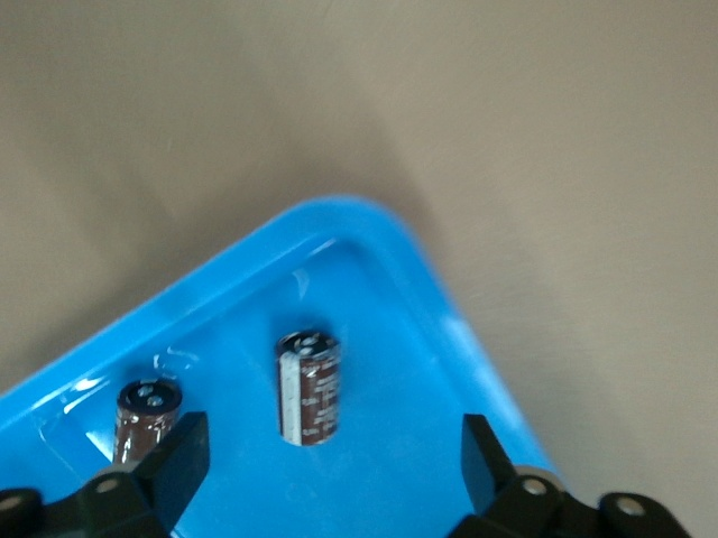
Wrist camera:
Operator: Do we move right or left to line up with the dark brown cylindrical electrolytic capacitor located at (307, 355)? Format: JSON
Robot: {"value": "left"}
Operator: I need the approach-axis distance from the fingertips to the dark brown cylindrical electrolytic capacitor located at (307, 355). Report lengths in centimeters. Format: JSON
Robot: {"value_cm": 4.2}
